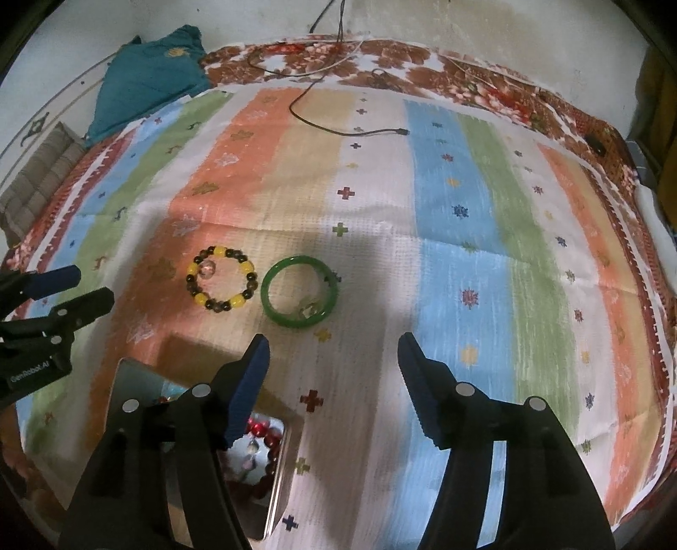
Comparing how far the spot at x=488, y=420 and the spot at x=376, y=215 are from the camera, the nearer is the spot at x=488, y=420.
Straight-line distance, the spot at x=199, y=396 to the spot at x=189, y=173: 361 millimetres.
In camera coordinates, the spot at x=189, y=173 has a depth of 321 millimetres.
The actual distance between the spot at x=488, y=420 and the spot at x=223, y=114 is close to 575 millimetres.
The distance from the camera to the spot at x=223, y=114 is 408 millimetres.
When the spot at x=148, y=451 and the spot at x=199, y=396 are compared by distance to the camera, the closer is the spot at x=148, y=451.
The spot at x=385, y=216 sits 280 millimetres from the camera.
